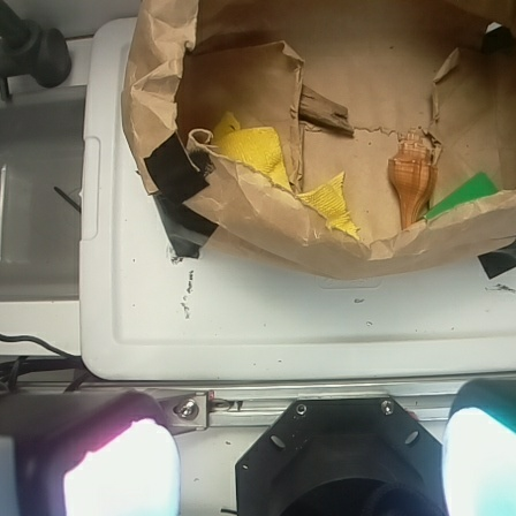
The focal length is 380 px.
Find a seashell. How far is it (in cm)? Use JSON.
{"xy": [409, 169], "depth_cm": 27.6}
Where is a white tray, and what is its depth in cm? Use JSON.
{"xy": [212, 317], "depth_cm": 28.8}
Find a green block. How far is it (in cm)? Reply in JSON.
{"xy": [472, 187], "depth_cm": 28.3}
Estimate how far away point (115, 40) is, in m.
0.301
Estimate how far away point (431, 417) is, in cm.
28.1
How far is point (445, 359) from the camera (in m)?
0.284
